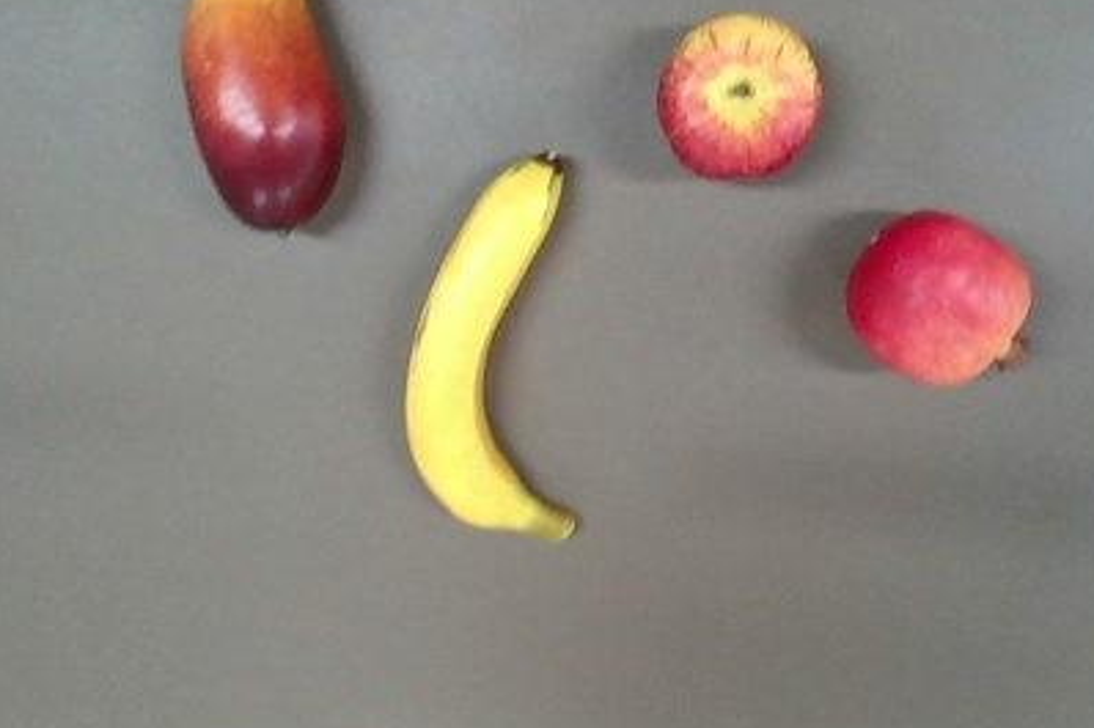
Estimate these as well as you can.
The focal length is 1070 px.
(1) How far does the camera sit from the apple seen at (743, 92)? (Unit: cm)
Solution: 44.0
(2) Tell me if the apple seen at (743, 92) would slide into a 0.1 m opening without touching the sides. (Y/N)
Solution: Y
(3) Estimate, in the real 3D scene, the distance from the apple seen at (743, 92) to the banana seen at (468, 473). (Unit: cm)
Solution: 21.9
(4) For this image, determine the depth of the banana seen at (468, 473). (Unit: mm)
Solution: 519
